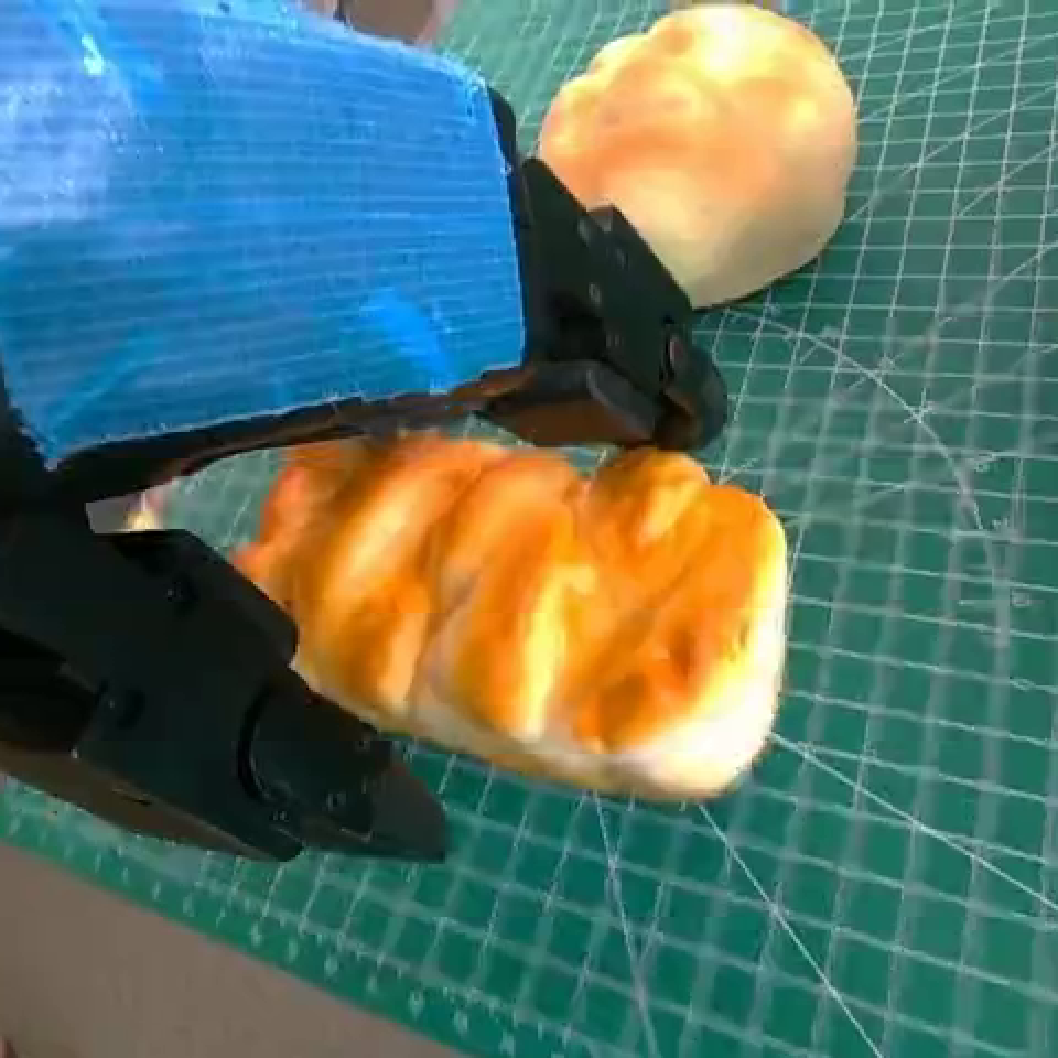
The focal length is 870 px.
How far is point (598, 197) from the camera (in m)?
0.198
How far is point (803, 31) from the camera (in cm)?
19.5
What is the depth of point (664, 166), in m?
0.190
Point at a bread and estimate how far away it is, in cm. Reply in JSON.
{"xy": [708, 122], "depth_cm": 18.6}
